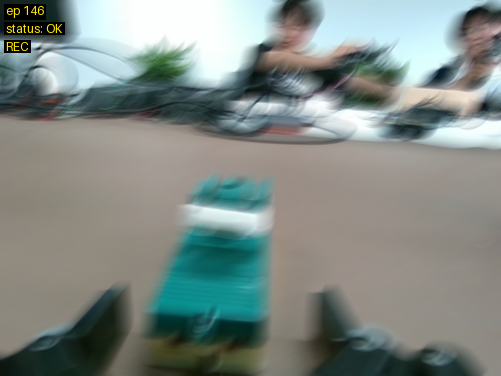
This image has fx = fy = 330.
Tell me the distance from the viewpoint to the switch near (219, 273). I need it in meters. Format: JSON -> {"result_m": 0.144}
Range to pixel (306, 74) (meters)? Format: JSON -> {"result_m": 1.809}
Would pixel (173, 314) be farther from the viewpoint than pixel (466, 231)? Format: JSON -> {"result": false}
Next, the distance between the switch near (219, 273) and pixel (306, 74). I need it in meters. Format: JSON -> {"result_m": 1.822}
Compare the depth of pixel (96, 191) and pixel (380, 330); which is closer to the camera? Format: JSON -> {"result": "pixel (380, 330)"}
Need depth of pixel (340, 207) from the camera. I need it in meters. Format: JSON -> {"result_m": 0.299}
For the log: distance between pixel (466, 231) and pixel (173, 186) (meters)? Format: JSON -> {"result_m": 0.261}
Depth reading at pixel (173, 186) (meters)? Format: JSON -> {"result_m": 0.320}
